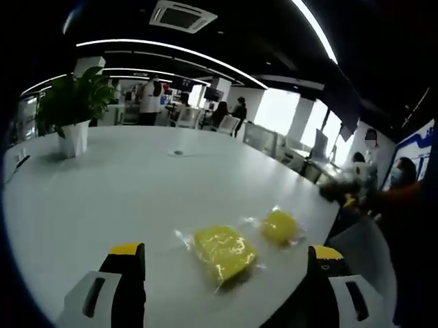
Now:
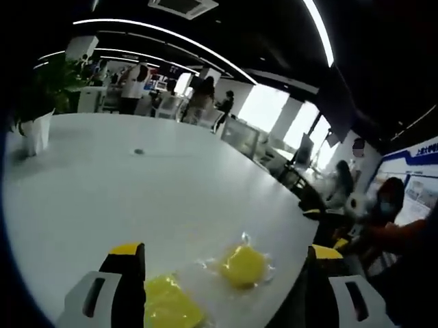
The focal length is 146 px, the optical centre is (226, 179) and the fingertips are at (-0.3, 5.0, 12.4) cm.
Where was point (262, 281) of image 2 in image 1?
[297, 239]
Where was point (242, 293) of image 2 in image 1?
[283, 248]
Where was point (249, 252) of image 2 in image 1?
[284, 213]
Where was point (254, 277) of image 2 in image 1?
[290, 235]
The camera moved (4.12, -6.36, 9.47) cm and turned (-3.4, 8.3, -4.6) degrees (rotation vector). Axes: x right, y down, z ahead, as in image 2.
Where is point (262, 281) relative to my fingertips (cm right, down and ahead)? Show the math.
Same point in image 1: (297, 239)
Lens distortion: too large to triangulate
Depth ≈ 23.6 cm
Right of the camera ≈ 7.3 cm
Down from the camera ≈ 20.8 cm
Offset = (right, down, depth) - fingertips = (7.3, 20.8, 23.6) - (-0.3, 5.0, 12.4) = (7.6, 15.8, 11.2) cm
Would closing now pinch that exact spot? no
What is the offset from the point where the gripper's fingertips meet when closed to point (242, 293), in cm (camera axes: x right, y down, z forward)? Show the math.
Same point in image 1: (283, 248)
Lens distortion: too large to triangulate
Depth ≈ 20.0 cm
Right of the camera ≈ 2.9 cm
Down from the camera ≈ 20.6 cm
Offset = (right, down, depth) - fingertips = (2.9, 20.6, 20.0) - (-0.3, 5.0, 12.4) = (3.2, 15.6, 7.6) cm
Would closing now pinch that exact spot? no
